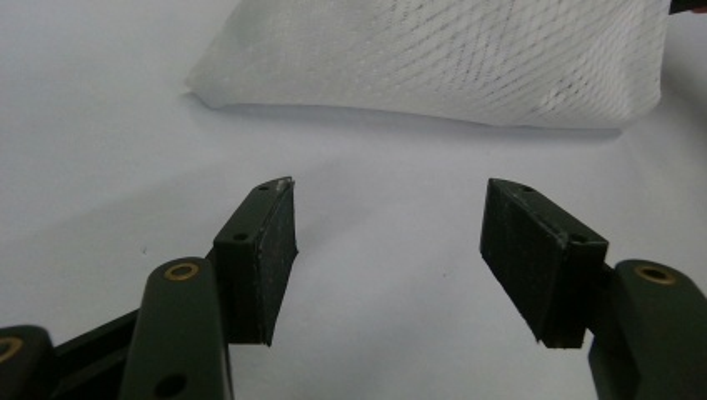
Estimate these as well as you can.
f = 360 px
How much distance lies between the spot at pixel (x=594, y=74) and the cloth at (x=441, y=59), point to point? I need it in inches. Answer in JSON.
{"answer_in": 4.0}
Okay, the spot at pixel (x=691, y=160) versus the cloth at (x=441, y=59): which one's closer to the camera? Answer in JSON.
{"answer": "cloth at (x=441, y=59)"}
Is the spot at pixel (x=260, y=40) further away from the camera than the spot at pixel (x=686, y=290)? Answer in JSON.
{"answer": true}
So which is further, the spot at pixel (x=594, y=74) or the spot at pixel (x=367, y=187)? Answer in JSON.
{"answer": "spot at pixel (x=594, y=74)"}
